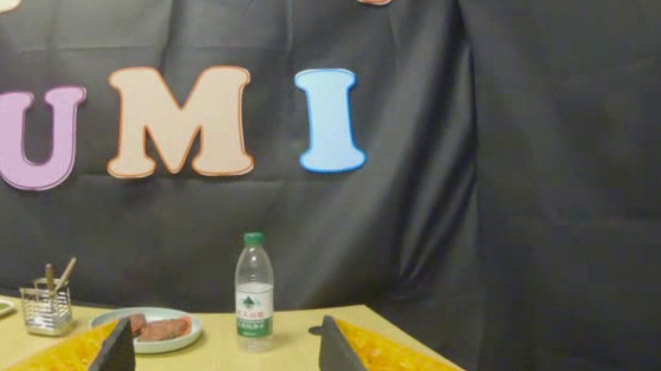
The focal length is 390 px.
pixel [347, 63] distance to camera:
1071 mm
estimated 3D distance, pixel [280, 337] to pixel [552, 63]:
1007 mm
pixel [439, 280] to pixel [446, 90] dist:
623 mm
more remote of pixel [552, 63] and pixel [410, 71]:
pixel [410, 71]
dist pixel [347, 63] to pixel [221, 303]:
833 mm
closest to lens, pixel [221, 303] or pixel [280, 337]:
pixel [280, 337]
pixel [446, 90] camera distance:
1104 mm
